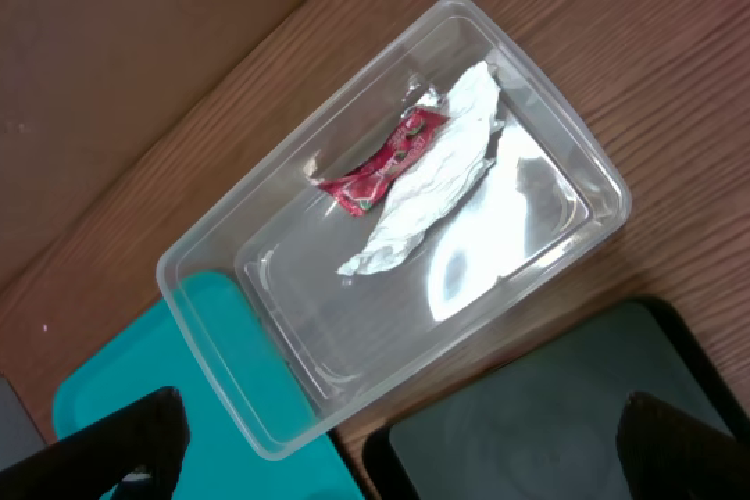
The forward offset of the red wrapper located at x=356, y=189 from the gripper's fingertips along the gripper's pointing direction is 30 centimetres.
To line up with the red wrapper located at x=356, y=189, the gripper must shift left.
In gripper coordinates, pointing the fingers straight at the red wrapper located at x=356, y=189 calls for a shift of 4 centimetres left and 4 centimetres down.
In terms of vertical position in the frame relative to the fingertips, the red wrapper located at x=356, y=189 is further up.
